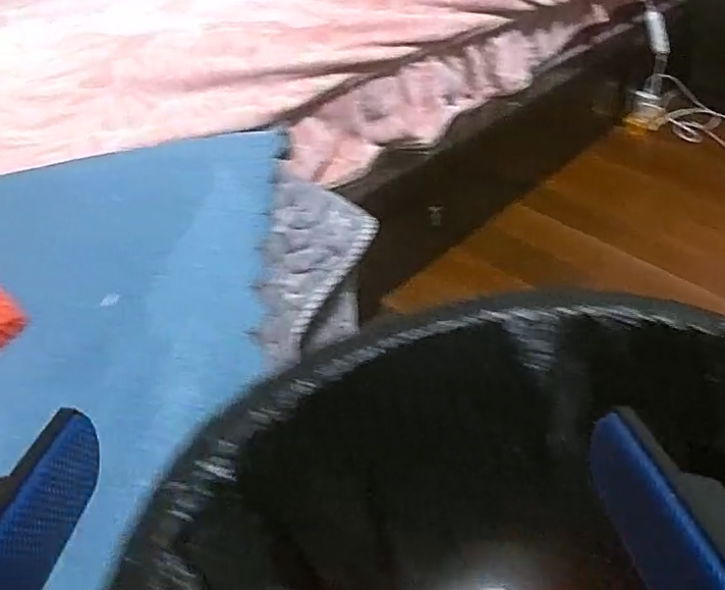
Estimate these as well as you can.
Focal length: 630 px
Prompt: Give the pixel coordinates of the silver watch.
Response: no silver watch visible

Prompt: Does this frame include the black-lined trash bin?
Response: yes

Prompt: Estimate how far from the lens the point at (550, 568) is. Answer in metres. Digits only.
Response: 0.302

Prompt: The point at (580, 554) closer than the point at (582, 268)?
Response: yes

